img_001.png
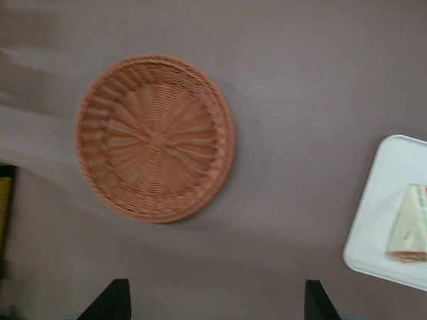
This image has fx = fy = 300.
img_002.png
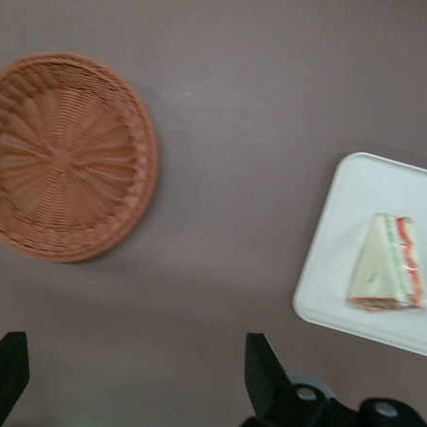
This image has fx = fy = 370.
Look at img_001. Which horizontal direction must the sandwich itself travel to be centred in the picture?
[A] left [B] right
[A] left

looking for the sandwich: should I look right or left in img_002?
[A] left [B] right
[B] right

